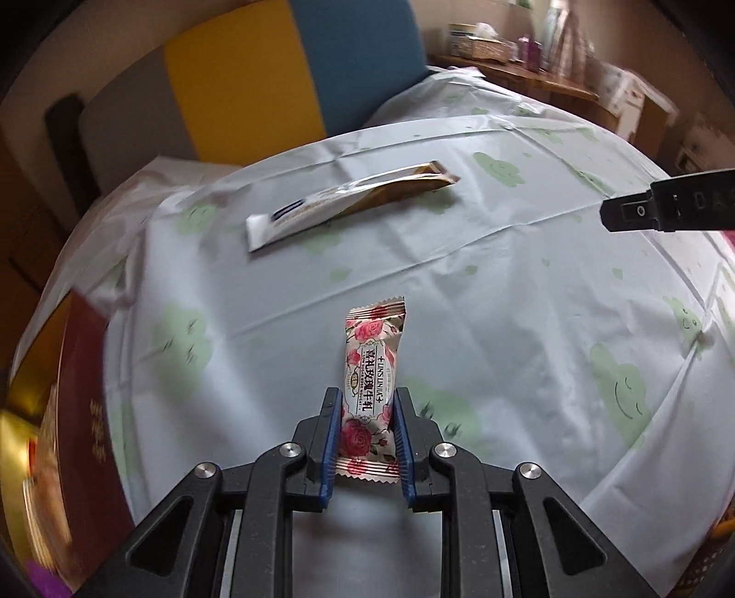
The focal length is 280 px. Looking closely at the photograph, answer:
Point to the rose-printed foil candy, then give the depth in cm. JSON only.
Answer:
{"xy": [373, 377], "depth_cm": 11.4}

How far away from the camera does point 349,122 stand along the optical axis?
2.231ft

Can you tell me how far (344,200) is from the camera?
196 mm

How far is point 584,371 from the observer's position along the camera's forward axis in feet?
0.394

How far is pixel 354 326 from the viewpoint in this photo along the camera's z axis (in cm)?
13.3

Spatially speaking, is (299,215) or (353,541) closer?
(353,541)

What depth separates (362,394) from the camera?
11.1 cm

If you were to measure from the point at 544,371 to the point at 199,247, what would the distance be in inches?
10.44

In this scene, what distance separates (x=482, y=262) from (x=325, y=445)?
14.6 cm

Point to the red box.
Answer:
[87,414]

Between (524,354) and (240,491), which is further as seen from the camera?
(524,354)

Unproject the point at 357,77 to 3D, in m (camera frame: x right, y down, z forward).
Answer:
(-0.022, -0.692, 0.583)

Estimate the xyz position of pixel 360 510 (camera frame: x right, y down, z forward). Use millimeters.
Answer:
(-2, 81, 102)

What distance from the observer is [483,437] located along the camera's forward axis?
0.372 ft

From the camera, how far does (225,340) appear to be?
0.509 ft

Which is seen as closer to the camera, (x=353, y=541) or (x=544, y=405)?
(x=353, y=541)

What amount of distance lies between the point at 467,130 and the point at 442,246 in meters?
0.229

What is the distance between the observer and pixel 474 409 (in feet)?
0.398

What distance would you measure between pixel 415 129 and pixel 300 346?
0.299 meters
